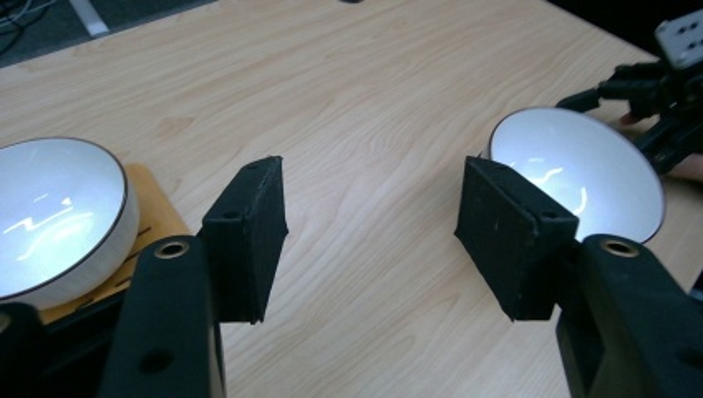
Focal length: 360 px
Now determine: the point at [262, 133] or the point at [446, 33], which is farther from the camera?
point at [446, 33]
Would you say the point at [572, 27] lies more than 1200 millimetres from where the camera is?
no
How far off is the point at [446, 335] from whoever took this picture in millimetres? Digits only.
262
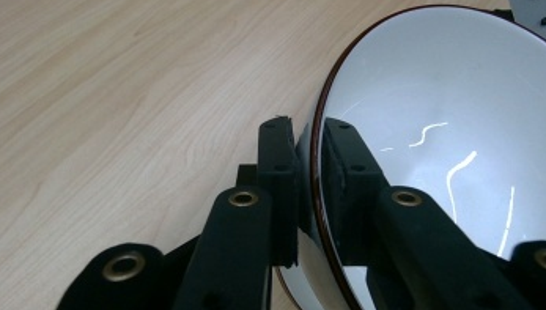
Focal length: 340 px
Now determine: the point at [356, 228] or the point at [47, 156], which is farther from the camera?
point at [47, 156]
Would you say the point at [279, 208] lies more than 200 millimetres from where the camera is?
no
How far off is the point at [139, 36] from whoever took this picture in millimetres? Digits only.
348
